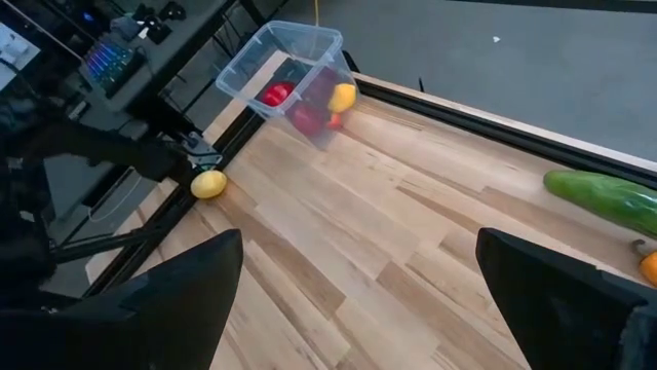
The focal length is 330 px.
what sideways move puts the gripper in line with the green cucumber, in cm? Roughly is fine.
30 cm to the right
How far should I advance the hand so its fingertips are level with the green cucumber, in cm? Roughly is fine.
about 23 cm
